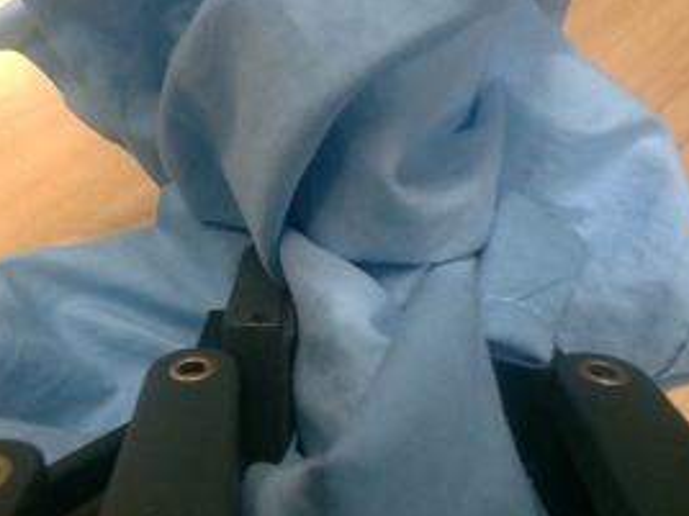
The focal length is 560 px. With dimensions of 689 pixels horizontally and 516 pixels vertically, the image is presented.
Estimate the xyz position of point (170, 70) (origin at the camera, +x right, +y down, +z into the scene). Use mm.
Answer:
(-28, -30, 88)

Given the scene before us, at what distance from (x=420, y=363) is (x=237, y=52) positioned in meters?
0.050

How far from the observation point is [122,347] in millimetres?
109

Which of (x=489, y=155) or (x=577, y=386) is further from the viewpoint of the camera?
(x=489, y=155)

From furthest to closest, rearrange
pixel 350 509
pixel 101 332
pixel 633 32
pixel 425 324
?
pixel 633 32, pixel 101 332, pixel 425 324, pixel 350 509

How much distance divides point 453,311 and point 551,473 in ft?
0.080

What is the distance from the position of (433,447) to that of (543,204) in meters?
0.060

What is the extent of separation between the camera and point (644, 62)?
21.2cm

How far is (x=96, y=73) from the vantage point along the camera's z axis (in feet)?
0.353

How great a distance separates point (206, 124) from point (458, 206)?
0.044 meters

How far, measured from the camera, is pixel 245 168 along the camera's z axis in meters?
0.088

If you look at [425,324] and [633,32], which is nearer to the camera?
[425,324]

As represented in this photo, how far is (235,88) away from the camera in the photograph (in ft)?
0.273

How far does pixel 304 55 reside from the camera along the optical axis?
75mm

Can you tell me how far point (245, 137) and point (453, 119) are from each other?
1.29 inches

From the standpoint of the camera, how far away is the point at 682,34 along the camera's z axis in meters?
0.221

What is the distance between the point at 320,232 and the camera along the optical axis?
0.094 meters

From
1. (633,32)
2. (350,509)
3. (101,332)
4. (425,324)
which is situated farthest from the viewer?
(633,32)

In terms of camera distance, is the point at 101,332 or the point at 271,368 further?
the point at 101,332

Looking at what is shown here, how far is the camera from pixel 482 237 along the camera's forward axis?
0.310ft

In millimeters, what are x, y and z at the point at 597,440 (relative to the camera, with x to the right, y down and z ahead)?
(27, 20, 62)

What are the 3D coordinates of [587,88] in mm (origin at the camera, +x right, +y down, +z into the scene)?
(47, -33, 111)

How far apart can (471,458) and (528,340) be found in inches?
0.96
